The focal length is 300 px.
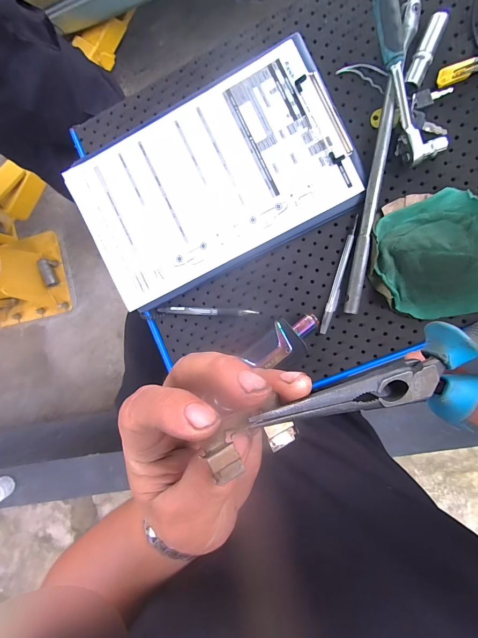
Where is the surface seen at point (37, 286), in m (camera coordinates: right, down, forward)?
(-0.998, -0.163, 1.480)

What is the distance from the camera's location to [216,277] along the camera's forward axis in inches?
16.17

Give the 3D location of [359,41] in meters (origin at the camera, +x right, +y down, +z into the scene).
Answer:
(0.150, -0.346, 0.372)

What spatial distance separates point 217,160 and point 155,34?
58.93 inches

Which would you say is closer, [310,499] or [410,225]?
[310,499]

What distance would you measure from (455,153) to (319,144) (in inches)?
6.42

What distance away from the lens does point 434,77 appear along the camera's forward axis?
356 mm

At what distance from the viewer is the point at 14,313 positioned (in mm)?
1501

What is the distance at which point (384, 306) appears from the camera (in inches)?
14.97

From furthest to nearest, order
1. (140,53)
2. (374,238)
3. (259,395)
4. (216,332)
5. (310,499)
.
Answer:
(140,53)
(216,332)
(374,238)
(310,499)
(259,395)

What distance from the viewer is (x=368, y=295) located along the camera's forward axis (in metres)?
0.384

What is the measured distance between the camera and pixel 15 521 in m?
1.617

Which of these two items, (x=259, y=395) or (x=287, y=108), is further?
(x=287, y=108)

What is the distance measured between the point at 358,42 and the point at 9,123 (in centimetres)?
73.3

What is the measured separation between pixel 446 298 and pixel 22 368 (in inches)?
72.73

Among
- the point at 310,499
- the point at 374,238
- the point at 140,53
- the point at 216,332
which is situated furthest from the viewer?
the point at 140,53

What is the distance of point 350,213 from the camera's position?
0.383 m

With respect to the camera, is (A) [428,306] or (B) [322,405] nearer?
(B) [322,405]

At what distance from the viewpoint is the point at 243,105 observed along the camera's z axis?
1.272 feet

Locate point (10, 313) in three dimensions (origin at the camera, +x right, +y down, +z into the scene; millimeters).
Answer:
(-1136, -28, 1491)

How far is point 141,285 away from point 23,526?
1960mm

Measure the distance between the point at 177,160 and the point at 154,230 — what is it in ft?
0.321

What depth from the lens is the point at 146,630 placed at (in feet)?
0.613
